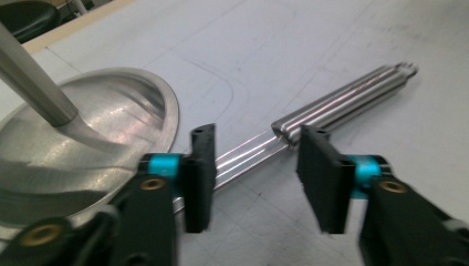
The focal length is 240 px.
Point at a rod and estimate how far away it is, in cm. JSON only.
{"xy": [23, 74], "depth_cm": 12.9}
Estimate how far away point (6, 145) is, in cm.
17.0
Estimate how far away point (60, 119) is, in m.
0.15
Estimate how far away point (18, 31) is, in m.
0.76
